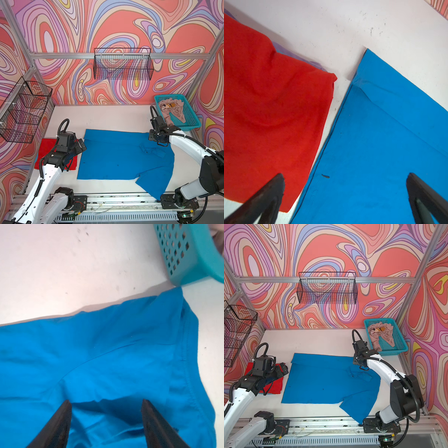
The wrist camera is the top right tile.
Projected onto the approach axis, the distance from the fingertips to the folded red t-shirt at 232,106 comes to 7.0cm.
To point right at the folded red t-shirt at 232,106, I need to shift 12.8cm left and 2.6cm up.
